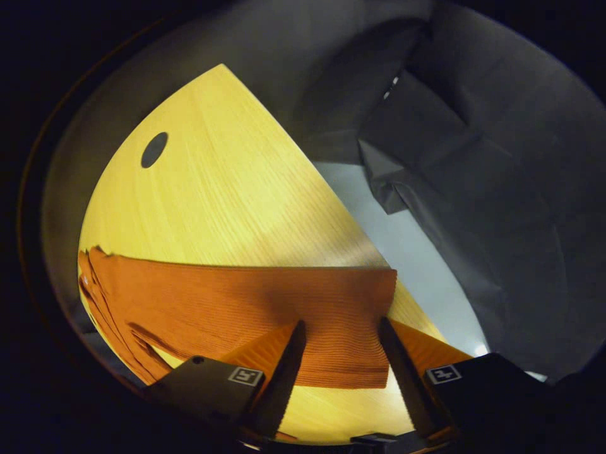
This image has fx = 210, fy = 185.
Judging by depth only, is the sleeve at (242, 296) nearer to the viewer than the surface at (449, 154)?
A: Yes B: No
A

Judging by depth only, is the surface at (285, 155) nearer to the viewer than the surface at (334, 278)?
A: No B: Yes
A

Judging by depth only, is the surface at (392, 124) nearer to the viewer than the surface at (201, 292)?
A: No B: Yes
A

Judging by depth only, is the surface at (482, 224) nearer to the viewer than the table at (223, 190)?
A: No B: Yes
A

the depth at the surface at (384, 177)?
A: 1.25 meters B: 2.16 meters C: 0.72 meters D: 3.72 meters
C

